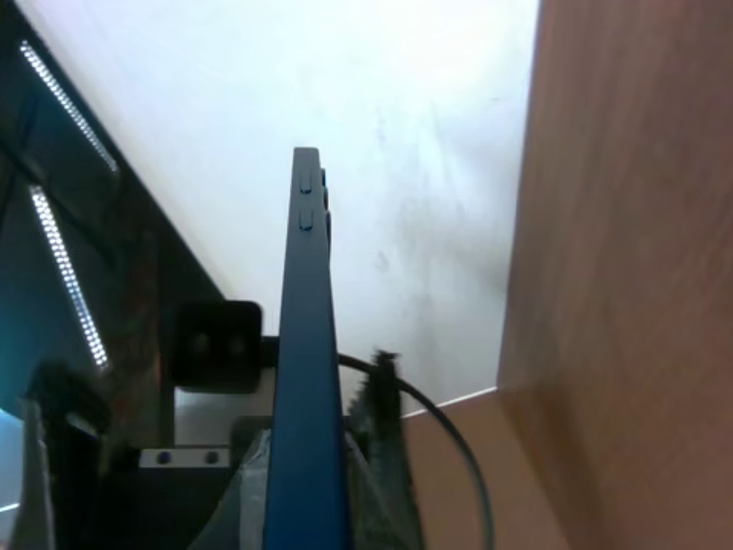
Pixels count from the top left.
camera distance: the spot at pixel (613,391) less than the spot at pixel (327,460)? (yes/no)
No
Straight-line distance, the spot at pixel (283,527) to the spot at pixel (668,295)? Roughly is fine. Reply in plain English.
I get 0.40 m.
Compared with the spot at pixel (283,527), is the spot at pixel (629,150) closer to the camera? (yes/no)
No
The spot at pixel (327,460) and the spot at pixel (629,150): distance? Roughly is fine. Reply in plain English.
About 0.38 m, straight-line.
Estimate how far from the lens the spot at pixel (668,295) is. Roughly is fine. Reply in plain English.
The spot at pixel (668,295) sits about 0.39 m away.
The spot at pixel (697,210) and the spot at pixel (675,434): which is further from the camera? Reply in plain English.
It would be the spot at pixel (675,434).
